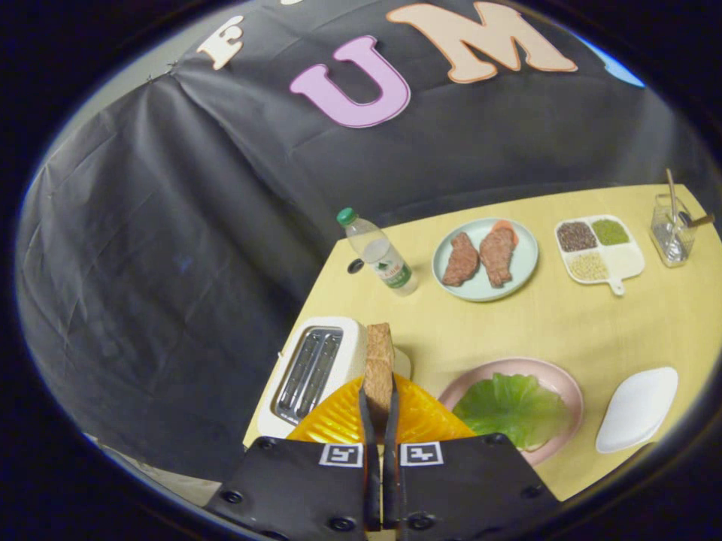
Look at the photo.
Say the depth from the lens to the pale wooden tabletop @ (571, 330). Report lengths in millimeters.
Around 236 millimeters
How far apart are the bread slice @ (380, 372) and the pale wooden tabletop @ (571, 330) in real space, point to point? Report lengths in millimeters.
Around 303 millimeters
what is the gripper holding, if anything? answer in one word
bread
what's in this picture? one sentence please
a gripper is holding a piece of bread over a pale wooden table set with a toaster, a water bottle, and plates of meat and leafy greens.
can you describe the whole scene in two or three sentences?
a wide fisheye view looks down on a pale wooden table with a white toaster, a green-capped bottle, a plate of meat, a pink plate of leafy greens, a divided dish of what look like beans and grains, and an empty white dish. a black gripper with orange-yellow fingers is in the foreground, holding a piece of bread near the toaster. behind the table hangs a dark sheet with big colorful letters on it.
